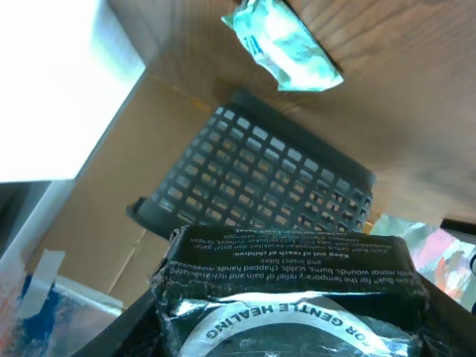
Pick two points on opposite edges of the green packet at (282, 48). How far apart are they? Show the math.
Real span: about 5.1 cm
Endpoints: (262, 65), (306, 30)
Span in the image = sqrt((306 - 262)^2 + (65 - 30)^2) = 56 px
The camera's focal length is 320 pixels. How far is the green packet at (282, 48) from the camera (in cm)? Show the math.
Distance = focal length * real span / span in the image = 320 * 5.1 / 56 = 29.1 cm
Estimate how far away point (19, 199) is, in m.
0.78
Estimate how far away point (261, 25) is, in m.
0.27
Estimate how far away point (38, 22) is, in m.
0.42
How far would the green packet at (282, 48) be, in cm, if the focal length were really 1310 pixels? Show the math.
Distance = focal length * real span / span in the image = 1310 * 5.1 / 56 = 119.3 cm
